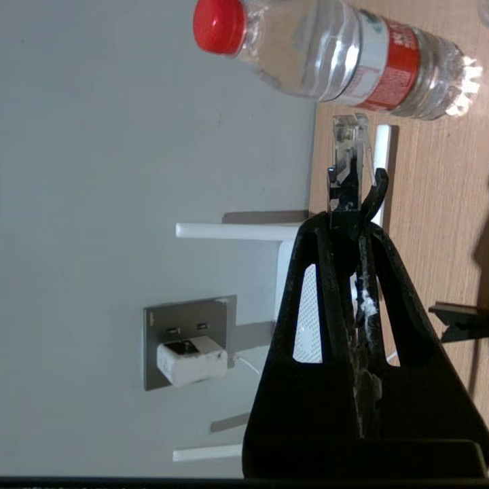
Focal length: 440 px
The breadth of the scuffed white boxy adapter is about 4.5 centimeters.
In this image, the depth of the scuffed white boxy adapter is roughly 45.7 centimeters.
From one end to the other, the scuffed white boxy adapter is roughly 7.2 centimeters.
